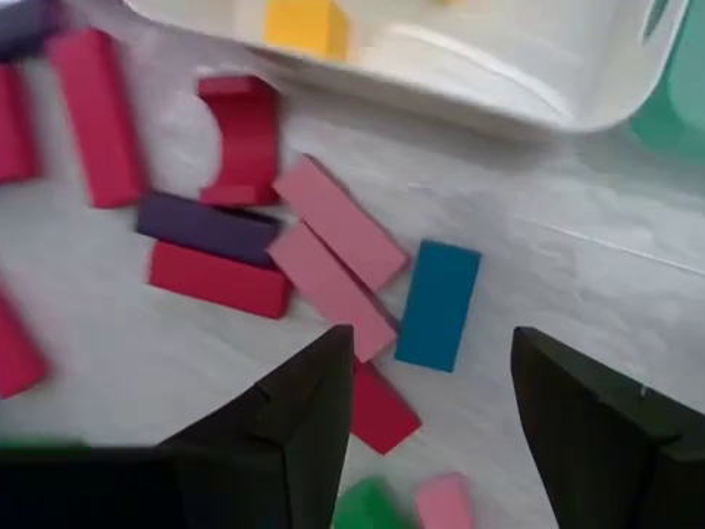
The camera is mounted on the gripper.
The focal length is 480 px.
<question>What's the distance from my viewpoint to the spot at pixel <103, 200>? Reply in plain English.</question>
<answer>Estimated at 26.6 cm.</answer>
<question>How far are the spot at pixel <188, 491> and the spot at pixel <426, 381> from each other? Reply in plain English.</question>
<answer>About 22.1 cm apart.</answer>
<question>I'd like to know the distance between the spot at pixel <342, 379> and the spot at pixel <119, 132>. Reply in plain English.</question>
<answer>About 23.0 cm.</answer>
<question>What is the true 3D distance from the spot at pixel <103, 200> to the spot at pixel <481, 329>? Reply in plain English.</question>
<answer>Around 21.0 cm, point to point.</answer>
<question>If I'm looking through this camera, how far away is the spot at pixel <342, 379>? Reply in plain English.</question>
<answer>8.5 cm, roughly.</answer>
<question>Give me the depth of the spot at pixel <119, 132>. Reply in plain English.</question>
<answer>Roughly 26.1 cm.</answer>
